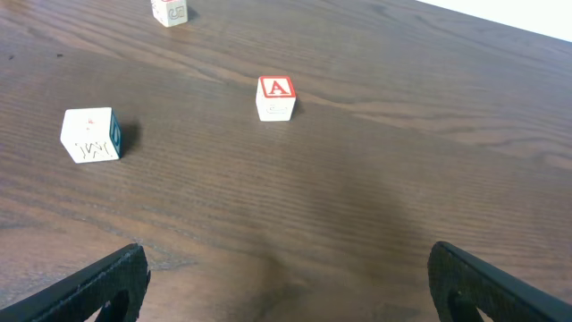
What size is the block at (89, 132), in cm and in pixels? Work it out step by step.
Actual size ≈ 4.0 cm
Edges: (88, 108), (92, 161)
Apparent size = √((92 − 88)² + (161 − 108)²) = 53 px
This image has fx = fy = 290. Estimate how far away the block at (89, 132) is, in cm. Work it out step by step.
Distance = focal length × actual size ÷ apparent size = 290 × 4.0 ÷ 53 = 21.9 cm
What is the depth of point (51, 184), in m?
0.205
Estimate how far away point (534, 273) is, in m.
0.235
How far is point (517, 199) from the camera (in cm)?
27.9
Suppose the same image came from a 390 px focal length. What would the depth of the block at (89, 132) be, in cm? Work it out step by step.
Distance = focal length × actual size ÷ apparent size = 390 × 4.0 ÷ 53 = 29.4 cm
